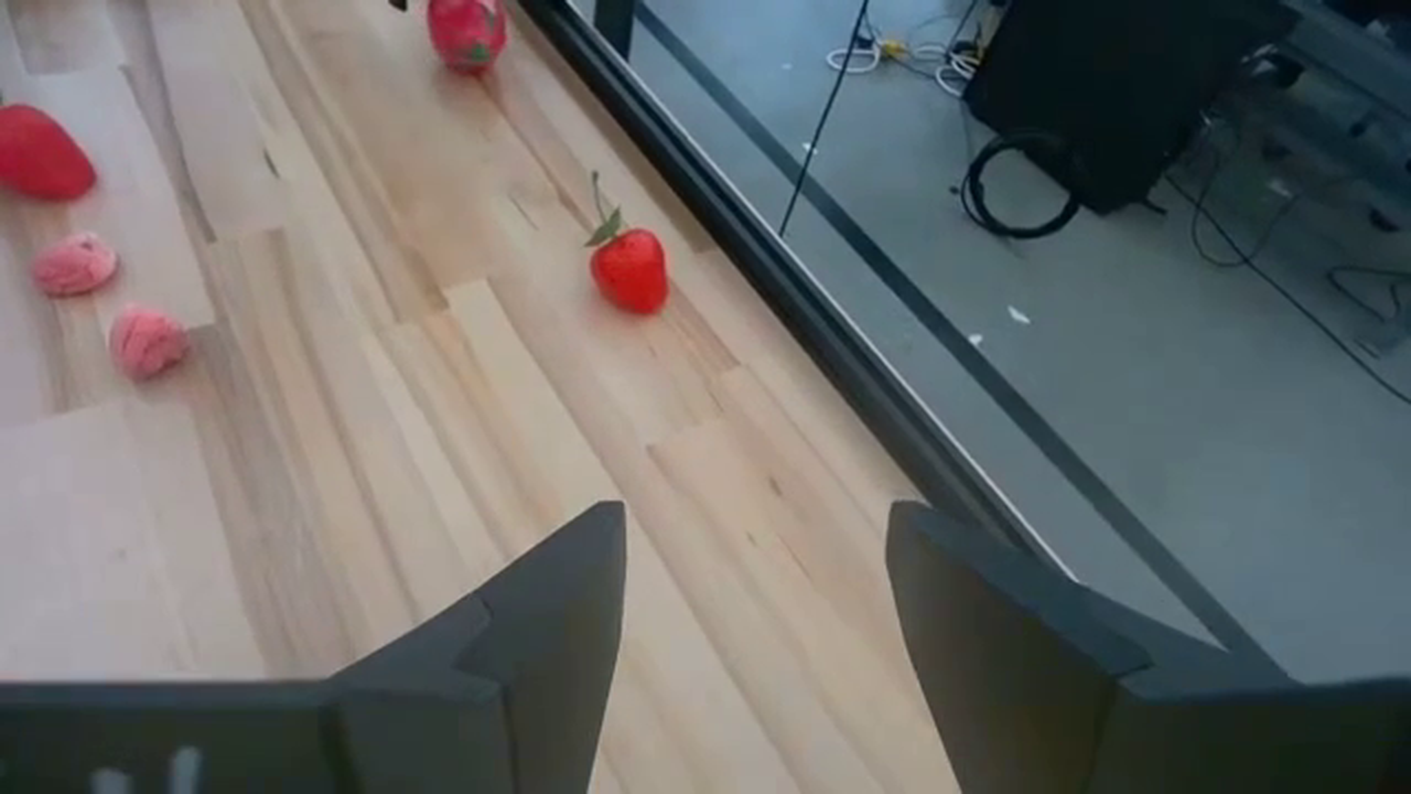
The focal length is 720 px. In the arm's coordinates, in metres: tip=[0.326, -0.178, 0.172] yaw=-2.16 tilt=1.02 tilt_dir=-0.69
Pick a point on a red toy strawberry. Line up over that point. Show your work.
Red toy strawberry: at (629, 256)
Going straight down, the gripper lands at: (638, 765)
Gap right in the picture ~ -0.022 m
Gap up in the picture ~ 0.222 m
Picture right, in the arm's axes = (cos(yaw), sin(yaw)) = (cos(-2.16), sin(-2.16)) = (-0.556, -0.831)
Picture up, in the arm's axes = (-sin(yaw), cos(yaw)) = (0.831, -0.556)
Move = gap right * picture right + gap up * picture up = -0.022 * (-0.556, -0.831) + 0.222 * (0.831, -0.556) = (0.197, -0.105) m
New position = tip + move = (0.326, -0.178) + (0.197, -0.105) = (0.523, -0.283) m
Length of the move = sqrt(0.197**2 + (-0.105)**2) = 0.223 m
Already lined up (within 0.02 m)? 0.223 >= 0.02, so no
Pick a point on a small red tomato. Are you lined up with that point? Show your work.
Small red tomato: at (472, 54)
Going straight down, the gripper lands at: (638, 765)
Gap right in the picture ~ -0.131 m
Gap up in the picture ~ 0.395 m
Picture right, in the arm's axes = (cos(yaw), sin(yaw)) = (cos(-2.16), sin(-2.16)) = (-0.556, -0.831)
Picture up, in the arm's axes = (-sin(yaw), cos(yaw)) = (0.831, -0.556)
Move = gap right * picture right + gap up * picture up = -0.131 * (-0.556, -0.831) + 0.395 * (0.831, -0.556) = (0.401, -0.111) m
New position = tip + move = (0.326, -0.178) + (0.401, -0.111) = (0.727, -0.289) m
Length of the move = sqrt(0.401**2 + (-0.111)**2) = 0.416 m
Lined up (within 0.02 m)? 0.416 >= 0.02, so no
